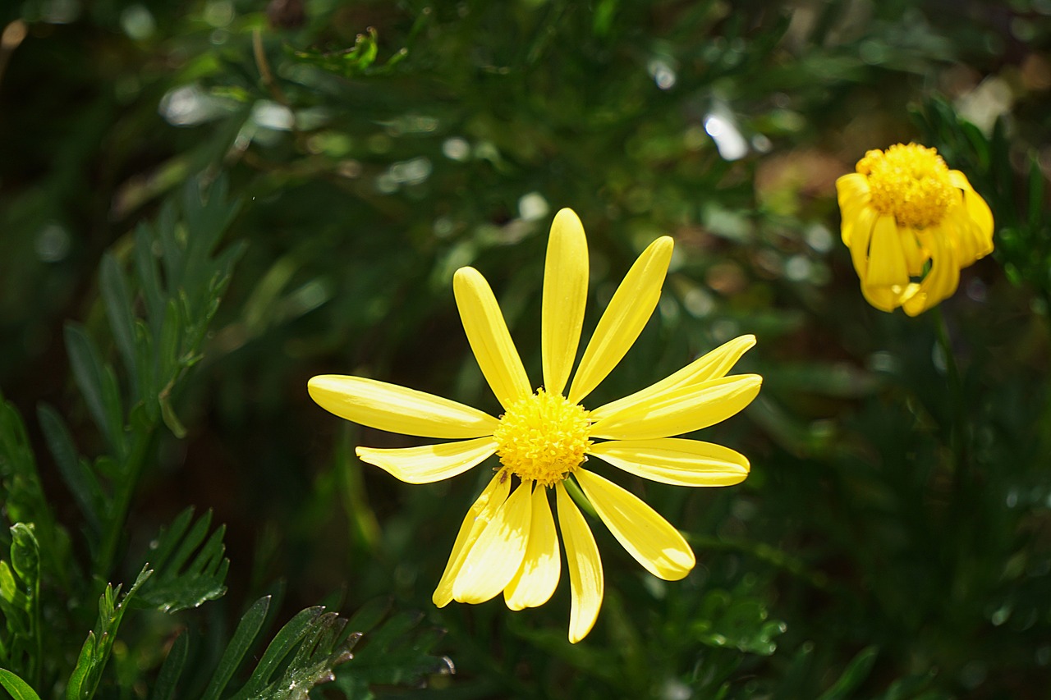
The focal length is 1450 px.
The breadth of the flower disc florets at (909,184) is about 1.3 cm.
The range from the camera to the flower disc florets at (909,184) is 19.1 cm.
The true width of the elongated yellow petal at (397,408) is 0.6 cm.
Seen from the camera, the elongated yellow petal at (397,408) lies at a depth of 18.9 cm.
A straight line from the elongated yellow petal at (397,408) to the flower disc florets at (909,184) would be 7.3 cm long.
